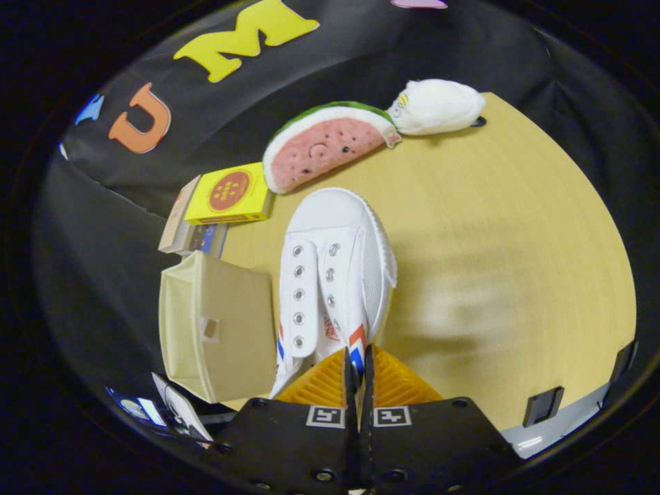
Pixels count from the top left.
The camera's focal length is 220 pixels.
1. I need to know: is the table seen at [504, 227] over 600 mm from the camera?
No
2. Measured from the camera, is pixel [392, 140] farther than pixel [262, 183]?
No
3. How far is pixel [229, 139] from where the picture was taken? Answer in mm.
594
